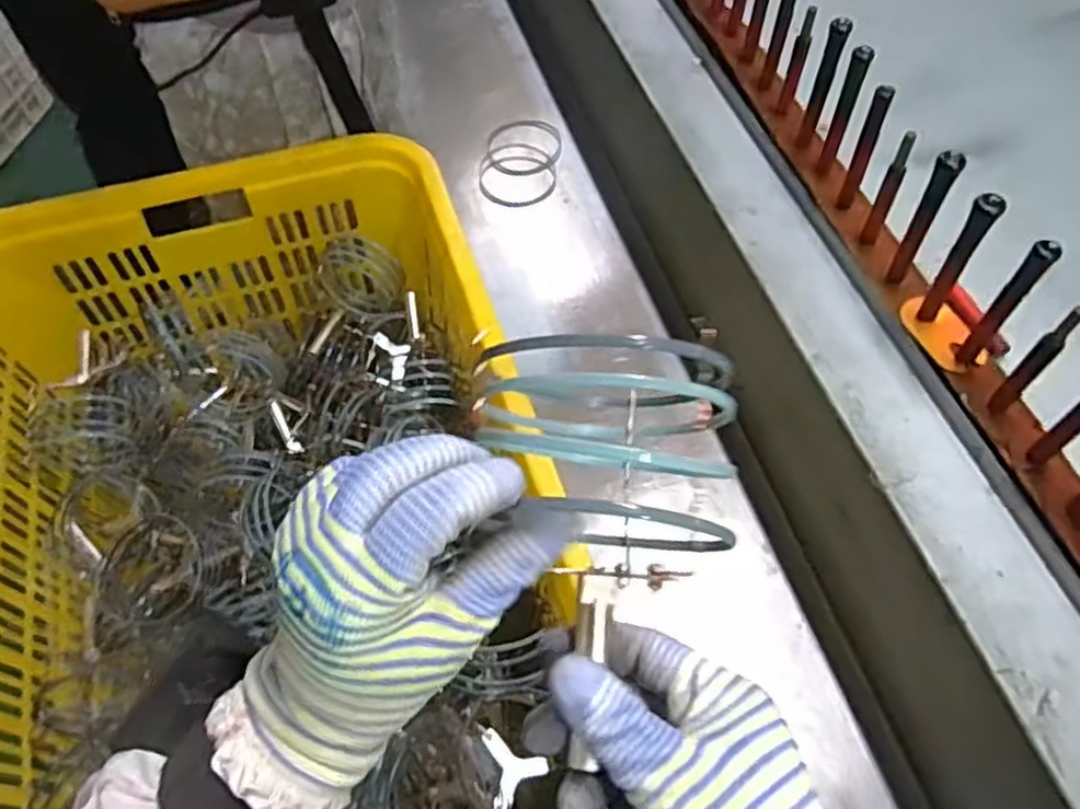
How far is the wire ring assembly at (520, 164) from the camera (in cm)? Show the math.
Edge pixels: (520, 120), (520, 208)
True size ~ 13.0 cm
Size in the image = 208 - 120 = 88 px
Focal length ~ 770 px
Depth = focal length * true size / size in the image = 770 * 13.0 / 88 = 113.8 cm
